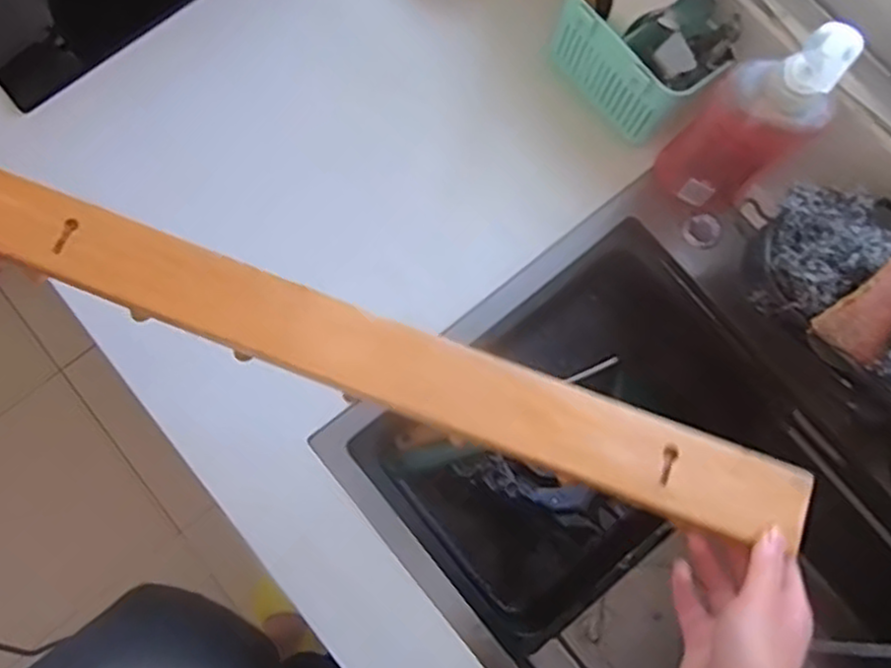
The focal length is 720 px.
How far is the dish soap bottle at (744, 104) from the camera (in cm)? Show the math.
Opposite edges: (665, 192), (858, 31)
True size ≈ 20.4 cm
Size in the image = √((858 - 665)² + (192 - 31)²) = 251 px
Distance = focal length · true size / size in the image = 720 · 20.4 / 251 = 58.5 cm
